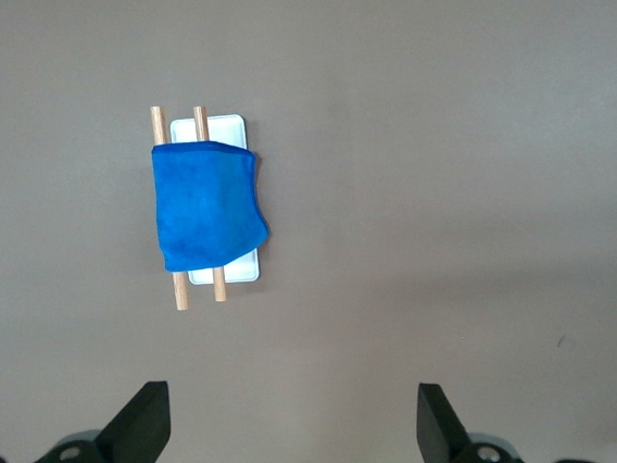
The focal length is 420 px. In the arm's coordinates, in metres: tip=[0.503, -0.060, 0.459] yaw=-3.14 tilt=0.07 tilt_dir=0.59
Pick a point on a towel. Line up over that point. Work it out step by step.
Towel: pixel (206, 209)
Going straight down, the gripper lands at: (331, 251)
Gap right in the picture ≈ -0.144 m
Gap up in the picture ≈ 0.069 m
Picture right, in the arm's axes = (cos(yaw), sin(yaw)) = (cos(-3.14), sin(-3.14)) = (-1.000, -0.002)
Picture up, in the arm's axes = (-sin(yaw), cos(yaw)) = (0.002, -1.000)
Move = gap right × picture right + gap up × picture up = -0.144 × (-1.000, -0.002) + 0.069 × (0.002, -1.000) = (0.144, -0.069) m
Target = tip + move = (0.503, -0.060) + (0.144, -0.069) = (0.647, -0.129) m
Distance to move = √(0.144² + (-0.069)²) = 0.160 m
Lined up to begin with (within 0.02 m)? 0.160 ≥ 0.02, so no
